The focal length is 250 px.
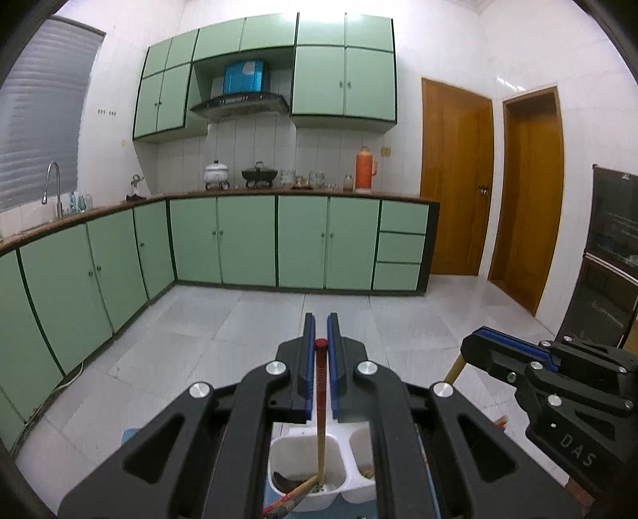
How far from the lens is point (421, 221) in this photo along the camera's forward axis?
1672mm

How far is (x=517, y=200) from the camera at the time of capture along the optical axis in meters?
1.943

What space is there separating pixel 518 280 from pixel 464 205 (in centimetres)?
98.6

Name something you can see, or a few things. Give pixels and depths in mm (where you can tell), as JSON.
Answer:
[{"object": "white tiled floor", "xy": [255, 327], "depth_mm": 1418}, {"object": "white utensil holder", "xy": [307, 471], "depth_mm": 179}, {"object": "dark cabinet", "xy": [614, 248]}, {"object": "red-topped chopstick", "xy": [320, 383]}, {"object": "red thermos", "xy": [365, 168], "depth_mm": 1634}]

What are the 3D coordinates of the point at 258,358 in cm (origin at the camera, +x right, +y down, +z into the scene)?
(-31.8, 48.9, 115.7)

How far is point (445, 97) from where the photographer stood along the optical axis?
1.804m

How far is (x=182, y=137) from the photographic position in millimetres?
1885

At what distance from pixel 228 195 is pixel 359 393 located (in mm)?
1798

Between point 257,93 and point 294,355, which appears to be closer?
point 294,355

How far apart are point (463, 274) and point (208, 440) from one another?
2858mm

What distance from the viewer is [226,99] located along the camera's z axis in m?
1.475

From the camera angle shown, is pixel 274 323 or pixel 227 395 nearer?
pixel 227 395

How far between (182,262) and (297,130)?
152.9cm

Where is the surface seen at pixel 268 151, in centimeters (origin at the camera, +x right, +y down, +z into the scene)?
(-47.1, -99.9, 203.4)

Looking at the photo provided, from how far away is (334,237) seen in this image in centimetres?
173.4

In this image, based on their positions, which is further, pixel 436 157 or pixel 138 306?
pixel 436 157

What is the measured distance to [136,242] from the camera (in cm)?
132.2

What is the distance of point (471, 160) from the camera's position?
2009 millimetres
